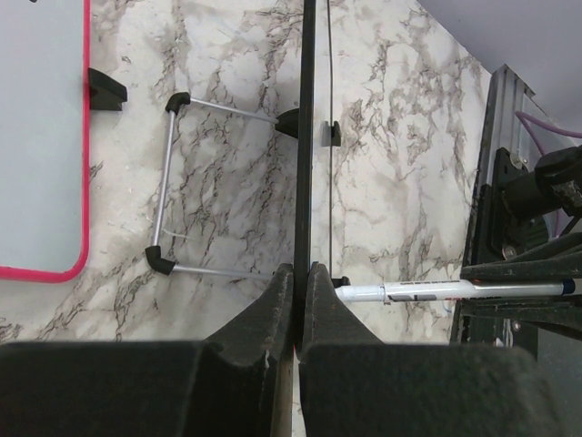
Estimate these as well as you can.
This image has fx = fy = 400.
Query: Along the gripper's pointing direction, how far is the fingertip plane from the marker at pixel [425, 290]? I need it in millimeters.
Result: 18 mm
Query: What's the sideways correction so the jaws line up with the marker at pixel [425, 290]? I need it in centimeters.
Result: right by 5.8 cm
